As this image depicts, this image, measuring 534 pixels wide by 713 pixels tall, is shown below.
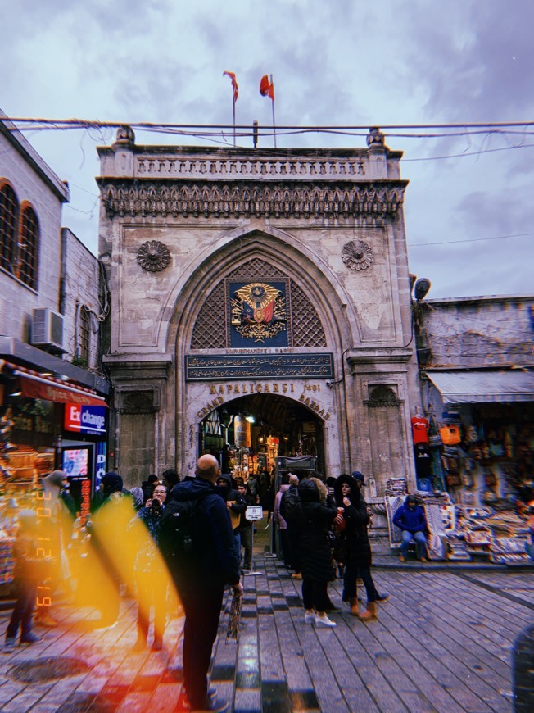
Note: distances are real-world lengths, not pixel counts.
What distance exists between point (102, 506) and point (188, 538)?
2147 mm

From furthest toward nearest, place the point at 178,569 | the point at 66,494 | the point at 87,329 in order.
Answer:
the point at 87,329, the point at 66,494, the point at 178,569

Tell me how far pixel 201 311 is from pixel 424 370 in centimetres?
590

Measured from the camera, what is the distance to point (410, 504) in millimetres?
9484

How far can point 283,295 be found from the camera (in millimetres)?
13500

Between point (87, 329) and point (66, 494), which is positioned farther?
point (87, 329)

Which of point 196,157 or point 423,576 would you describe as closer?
point 423,576

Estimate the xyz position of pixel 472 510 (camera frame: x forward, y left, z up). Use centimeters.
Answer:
(1041, -421, -314)

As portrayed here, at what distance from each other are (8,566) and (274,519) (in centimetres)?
490

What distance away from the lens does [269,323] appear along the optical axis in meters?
13.3

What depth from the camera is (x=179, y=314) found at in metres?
12.9

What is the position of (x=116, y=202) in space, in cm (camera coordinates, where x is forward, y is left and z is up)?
(1289, 380, 391)

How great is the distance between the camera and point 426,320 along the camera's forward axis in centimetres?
1327

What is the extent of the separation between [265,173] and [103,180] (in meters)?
4.16

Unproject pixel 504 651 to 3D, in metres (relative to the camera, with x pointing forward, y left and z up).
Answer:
(4.77, -2.22, -2.76)

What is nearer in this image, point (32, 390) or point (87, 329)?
point (32, 390)

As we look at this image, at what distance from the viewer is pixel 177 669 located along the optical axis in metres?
4.50

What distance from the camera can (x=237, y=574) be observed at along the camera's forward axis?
3.70 metres

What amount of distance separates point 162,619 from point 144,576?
1.75ft

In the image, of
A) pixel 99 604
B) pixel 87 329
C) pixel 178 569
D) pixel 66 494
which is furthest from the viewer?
pixel 87 329

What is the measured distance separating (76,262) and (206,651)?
30.8ft

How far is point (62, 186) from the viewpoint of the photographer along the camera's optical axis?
10.6 m

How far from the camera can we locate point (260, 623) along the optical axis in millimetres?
5895
